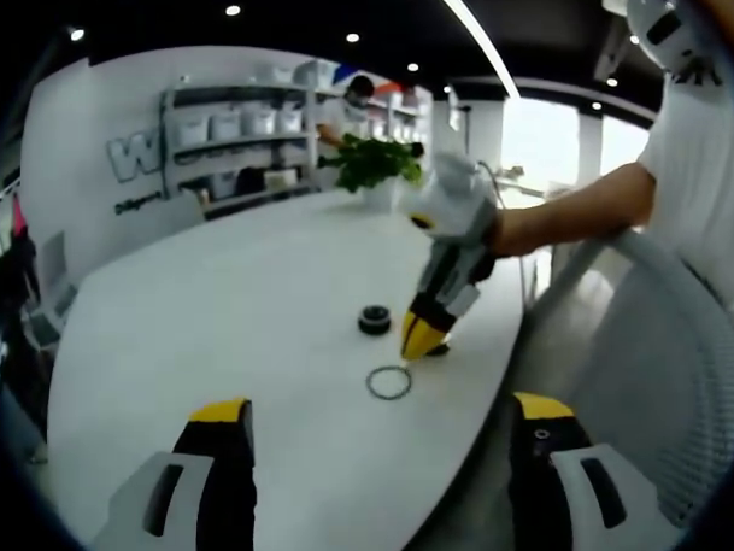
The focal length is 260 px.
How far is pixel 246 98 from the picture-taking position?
6.334ft

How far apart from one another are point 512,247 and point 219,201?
7.439 feet

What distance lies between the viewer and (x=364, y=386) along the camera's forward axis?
239 millimetres

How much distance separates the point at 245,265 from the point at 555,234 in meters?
0.561

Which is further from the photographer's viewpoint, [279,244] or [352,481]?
[279,244]

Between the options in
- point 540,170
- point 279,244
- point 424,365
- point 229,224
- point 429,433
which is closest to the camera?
point 429,433

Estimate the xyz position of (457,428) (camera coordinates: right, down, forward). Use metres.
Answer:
(0.079, 0.134, 0.187)

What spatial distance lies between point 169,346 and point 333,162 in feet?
2.775

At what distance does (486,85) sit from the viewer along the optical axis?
363.6 cm

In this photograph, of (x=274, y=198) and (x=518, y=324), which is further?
(x=274, y=198)

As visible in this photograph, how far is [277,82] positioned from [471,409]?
2682 mm

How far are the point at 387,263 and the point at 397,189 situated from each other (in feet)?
1.776

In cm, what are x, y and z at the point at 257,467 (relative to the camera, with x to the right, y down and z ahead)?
(-9.2, 15.6, 15.3)

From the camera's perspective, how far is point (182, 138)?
1.389m

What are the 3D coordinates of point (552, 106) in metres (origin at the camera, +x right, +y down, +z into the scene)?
(3.359, -3.150, 3.007)

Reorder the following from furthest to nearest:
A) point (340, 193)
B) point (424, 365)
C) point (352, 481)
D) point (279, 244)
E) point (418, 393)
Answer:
1. point (340, 193)
2. point (279, 244)
3. point (424, 365)
4. point (418, 393)
5. point (352, 481)

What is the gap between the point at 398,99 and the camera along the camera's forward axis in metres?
3.100

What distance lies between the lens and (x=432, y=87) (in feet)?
13.124

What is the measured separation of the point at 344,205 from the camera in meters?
1.067

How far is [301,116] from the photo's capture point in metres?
2.369

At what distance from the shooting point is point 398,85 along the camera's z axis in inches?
135.43

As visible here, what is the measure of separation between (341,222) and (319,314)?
0.502m

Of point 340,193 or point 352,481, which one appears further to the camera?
point 340,193
